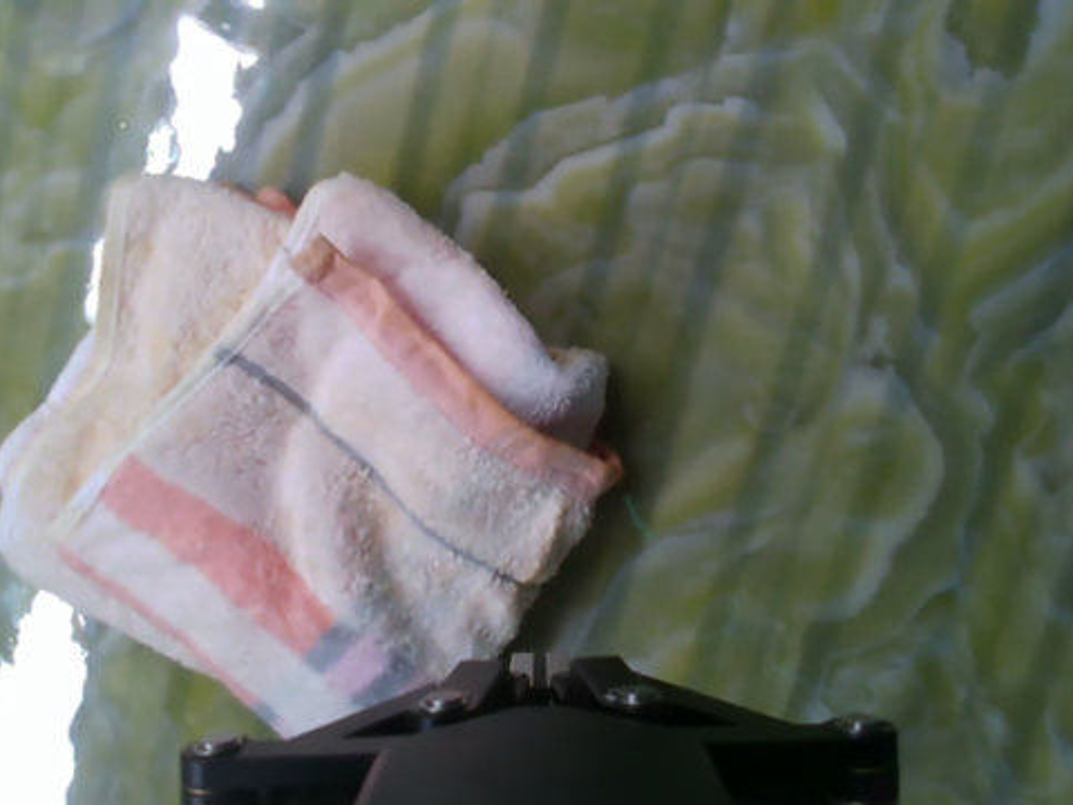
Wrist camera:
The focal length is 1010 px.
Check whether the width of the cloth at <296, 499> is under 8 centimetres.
nope
